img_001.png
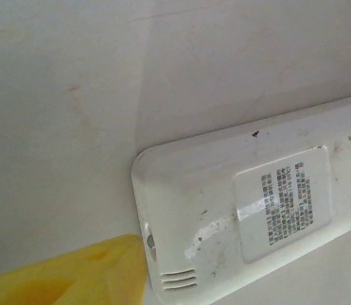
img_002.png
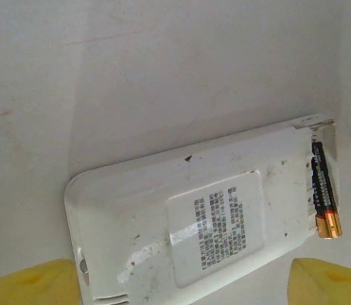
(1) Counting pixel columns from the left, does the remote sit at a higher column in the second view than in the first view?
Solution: no
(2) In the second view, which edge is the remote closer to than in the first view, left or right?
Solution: left
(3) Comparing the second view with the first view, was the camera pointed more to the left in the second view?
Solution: no
